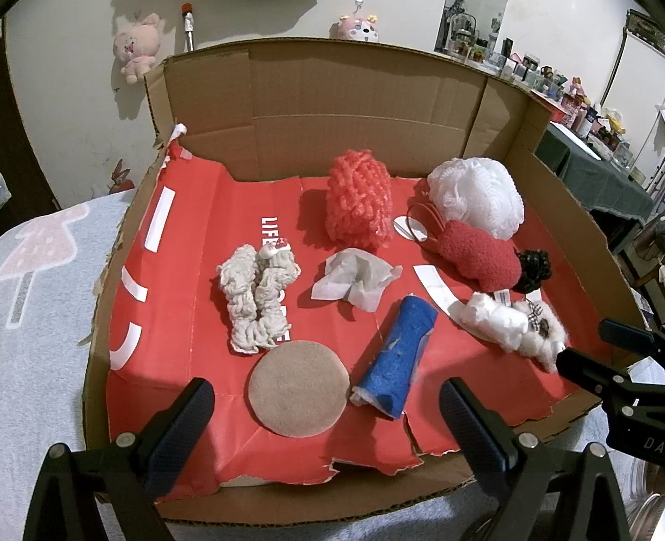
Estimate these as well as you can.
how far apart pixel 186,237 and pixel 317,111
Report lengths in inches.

5.8

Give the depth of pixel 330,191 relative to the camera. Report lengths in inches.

7.9

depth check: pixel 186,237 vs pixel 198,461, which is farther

pixel 186,237

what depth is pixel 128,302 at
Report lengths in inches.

4.8

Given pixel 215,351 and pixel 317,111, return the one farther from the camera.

pixel 317,111

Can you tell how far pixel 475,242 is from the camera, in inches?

7.7

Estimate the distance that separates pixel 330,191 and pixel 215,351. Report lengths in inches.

5.2

